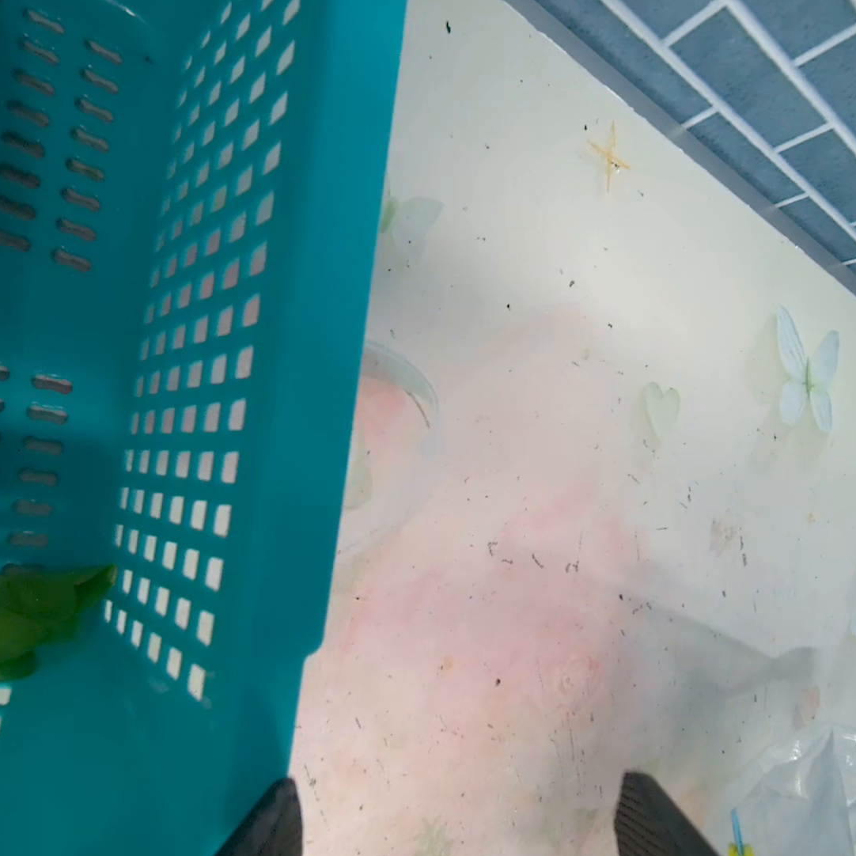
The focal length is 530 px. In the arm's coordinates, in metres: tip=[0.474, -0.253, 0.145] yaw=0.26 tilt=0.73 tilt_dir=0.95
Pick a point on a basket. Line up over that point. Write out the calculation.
Basket: pixel (164, 199)
Going straight down, the gripper lands at: (255, 629)
Error right in the picture ~ -0.029 m
Error up in the picture ~ 0.138 m
Picture right, in the arm's axes = (cos(yaw), sin(yaw)) = (cos(0.26), sin(0.26)) = (0.966, 0.257)
Picture up, in the arm's axes = (-sin(yaw), cos(yaw)) = (-0.257, 0.966)
Move = error right * picture right + error up * picture up = -0.029 * (0.966, 0.257) + 0.138 * (-0.257, 0.966) = (-0.063, 0.126) m
Target = tip + move = (0.474, -0.253) + (-0.063, 0.126) = (0.411, -0.127) m
Distance to move = sqrt((-0.063)**2 + 0.126**2) = 0.141 m
Already lined up (within 0.02 m)? 0.141 >= 0.02, so no
